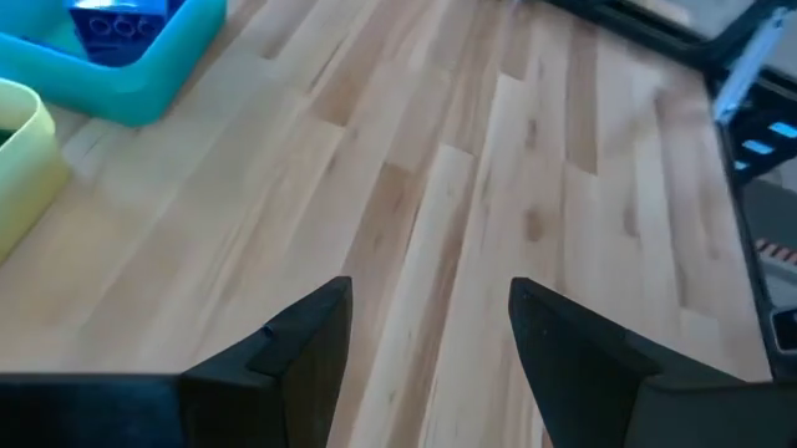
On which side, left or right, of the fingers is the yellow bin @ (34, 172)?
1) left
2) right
1
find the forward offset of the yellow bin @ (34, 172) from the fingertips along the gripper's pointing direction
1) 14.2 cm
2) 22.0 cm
1
